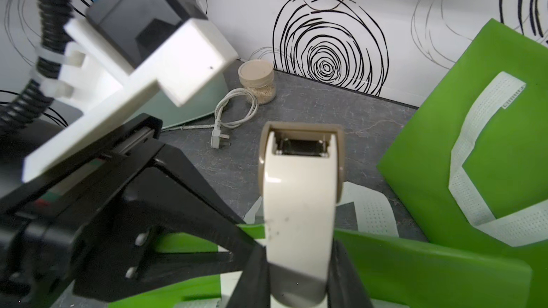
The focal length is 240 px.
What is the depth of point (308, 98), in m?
0.57
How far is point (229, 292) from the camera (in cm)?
14.2
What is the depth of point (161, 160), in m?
0.13
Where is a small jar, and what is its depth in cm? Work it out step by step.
Position in the image: (255, 72)
Endpoints: (242, 84), (273, 79)
Apparent span = √((273 − 242)² + (84 − 79)²) = 31 px
Physical span ≈ 6.9 cm
Depth = focal length × physical span / apparent span = 240 × 6.9 / 31 = 53.4 cm
